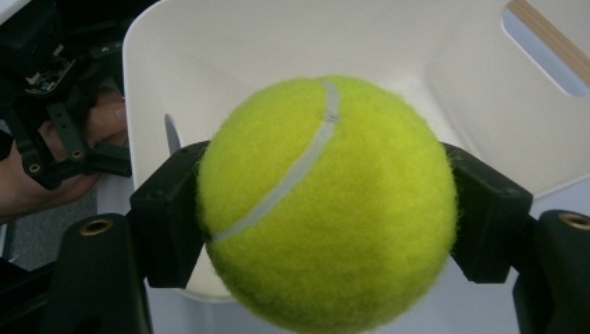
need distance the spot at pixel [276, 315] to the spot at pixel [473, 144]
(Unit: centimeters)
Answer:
Around 27.5cm.
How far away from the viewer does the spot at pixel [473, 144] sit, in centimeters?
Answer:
27.8cm, roughly.
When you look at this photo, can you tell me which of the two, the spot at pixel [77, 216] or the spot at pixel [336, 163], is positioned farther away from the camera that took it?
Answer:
I think the spot at pixel [77, 216].
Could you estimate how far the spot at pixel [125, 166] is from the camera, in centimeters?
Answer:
It's roughly 18.6cm from the lens.
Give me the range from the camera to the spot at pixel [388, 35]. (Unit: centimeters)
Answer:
I'd estimate 27.1cm.
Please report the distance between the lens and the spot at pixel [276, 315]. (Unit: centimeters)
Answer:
Estimated at 7.0cm.
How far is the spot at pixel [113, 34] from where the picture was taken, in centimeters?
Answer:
About 23.1cm from the camera.
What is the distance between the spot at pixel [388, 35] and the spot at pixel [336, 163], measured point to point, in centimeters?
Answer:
Straight line: 25.2cm.
